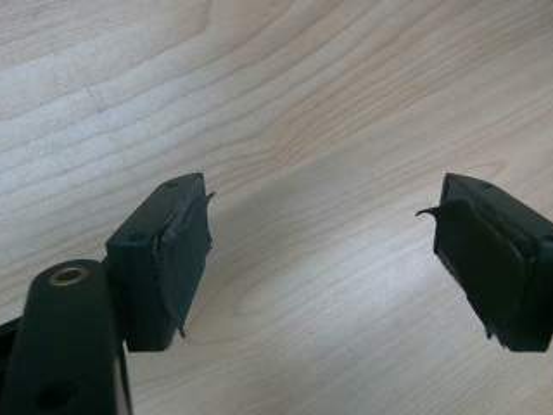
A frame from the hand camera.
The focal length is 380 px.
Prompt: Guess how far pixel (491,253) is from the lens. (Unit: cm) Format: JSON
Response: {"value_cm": 8.1}

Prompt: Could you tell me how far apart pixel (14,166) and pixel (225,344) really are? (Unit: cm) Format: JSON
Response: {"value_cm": 10.8}

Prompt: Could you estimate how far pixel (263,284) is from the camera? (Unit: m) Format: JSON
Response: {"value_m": 0.160}

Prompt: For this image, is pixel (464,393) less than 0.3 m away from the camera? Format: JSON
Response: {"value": true}

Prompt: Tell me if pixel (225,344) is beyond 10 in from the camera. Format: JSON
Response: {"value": false}

